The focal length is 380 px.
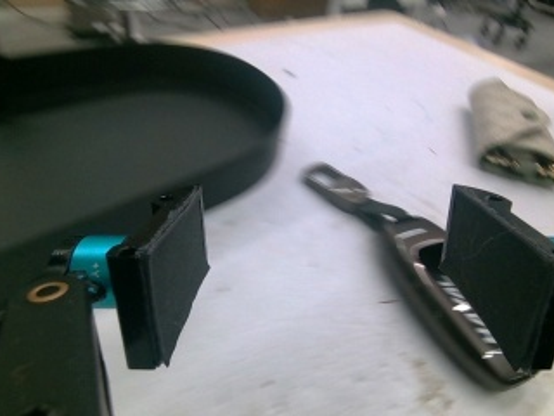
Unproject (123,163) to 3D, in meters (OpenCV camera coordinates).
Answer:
(-0.090, -0.026, 0.225)

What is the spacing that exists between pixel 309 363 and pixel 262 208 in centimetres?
9.0

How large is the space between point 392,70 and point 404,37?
0.129 metres

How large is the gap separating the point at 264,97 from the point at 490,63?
13.84 inches

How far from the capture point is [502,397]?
149mm

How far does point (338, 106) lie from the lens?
0.316 metres

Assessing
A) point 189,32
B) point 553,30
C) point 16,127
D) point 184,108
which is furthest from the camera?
point 553,30

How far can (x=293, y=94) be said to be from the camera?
1.052 ft

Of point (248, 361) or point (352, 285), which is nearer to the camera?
point (248, 361)

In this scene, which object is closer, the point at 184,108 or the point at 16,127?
the point at 16,127

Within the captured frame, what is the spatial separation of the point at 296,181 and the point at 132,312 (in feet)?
0.559

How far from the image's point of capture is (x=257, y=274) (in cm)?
18.0

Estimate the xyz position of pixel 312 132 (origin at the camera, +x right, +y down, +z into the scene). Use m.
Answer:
(0.027, -0.056, 0.280)

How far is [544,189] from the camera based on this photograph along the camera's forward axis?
26.6 centimetres

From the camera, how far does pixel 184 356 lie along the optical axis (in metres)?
0.147

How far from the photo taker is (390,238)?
19.5cm

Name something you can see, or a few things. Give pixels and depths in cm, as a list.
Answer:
- key (411,260): 17.8 cm

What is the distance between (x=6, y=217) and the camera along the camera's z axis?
0.608ft
